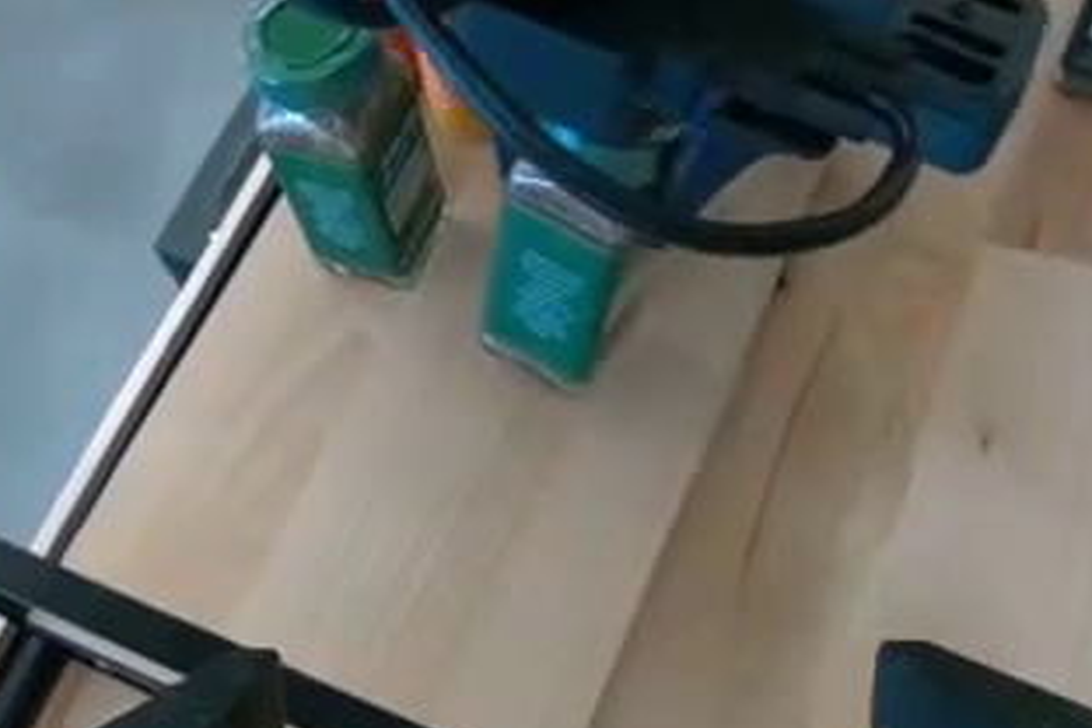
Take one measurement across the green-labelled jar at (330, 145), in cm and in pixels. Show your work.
Actual size ≈ 5.2 cm
Edge pixels: (272, 162), (420, 121)
Size in pixels = √((420 − 272)² + (162 − 121)²) = 154 px
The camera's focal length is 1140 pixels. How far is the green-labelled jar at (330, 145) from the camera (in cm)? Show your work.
Distance = focal length × actual size / size in pixels = 1140 × 5.2 / 154 = 38.5 cm
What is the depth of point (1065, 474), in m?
0.40
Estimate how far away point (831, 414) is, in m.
0.43
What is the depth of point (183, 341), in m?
0.48
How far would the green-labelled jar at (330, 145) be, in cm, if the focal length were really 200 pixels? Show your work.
Distance = focal length × actual size / size in pixels = 200 × 5.2 / 154 = 6.8 cm
